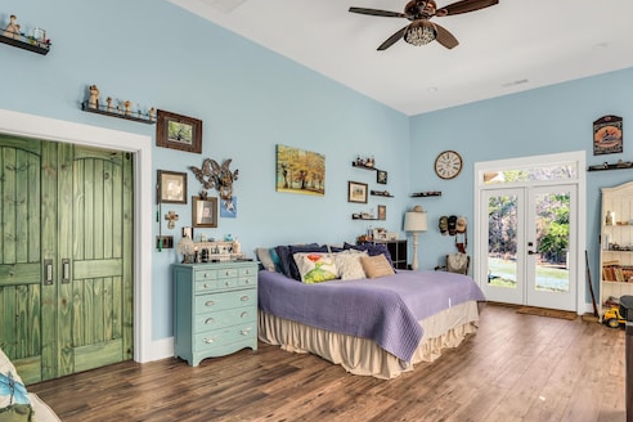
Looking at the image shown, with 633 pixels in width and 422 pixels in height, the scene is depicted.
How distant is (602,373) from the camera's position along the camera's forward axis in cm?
294

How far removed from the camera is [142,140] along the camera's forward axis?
11.7ft

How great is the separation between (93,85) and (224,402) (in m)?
2.74

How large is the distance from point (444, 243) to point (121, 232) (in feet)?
16.3

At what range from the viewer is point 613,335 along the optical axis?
13.2 ft

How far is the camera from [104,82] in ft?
11.1

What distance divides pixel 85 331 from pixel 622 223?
6156mm

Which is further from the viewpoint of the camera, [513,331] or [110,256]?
[513,331]

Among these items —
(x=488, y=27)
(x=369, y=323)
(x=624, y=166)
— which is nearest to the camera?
(x=369, y=323)

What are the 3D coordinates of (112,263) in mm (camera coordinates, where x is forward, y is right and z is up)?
(3515, -1829, -480)

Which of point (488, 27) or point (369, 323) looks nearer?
point (369, 323)

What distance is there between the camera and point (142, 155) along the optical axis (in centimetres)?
356

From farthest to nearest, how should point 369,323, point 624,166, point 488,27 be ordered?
point 624,166, point 488,27, point 369,323

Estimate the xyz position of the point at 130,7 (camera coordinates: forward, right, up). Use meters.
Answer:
(3.56, -1.63, 1.80)

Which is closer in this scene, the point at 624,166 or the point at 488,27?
the point at 488,27

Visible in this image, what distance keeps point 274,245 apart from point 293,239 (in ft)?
1.07

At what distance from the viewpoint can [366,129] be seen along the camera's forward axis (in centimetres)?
606

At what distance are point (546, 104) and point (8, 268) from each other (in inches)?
259

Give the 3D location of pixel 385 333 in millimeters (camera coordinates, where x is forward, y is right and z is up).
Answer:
(2957, 564, -1001)

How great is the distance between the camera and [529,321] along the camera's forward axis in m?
4.68

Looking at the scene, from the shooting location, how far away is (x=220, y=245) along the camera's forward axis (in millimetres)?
3960

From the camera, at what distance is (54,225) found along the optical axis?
323cm

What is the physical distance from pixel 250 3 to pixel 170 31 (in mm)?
813
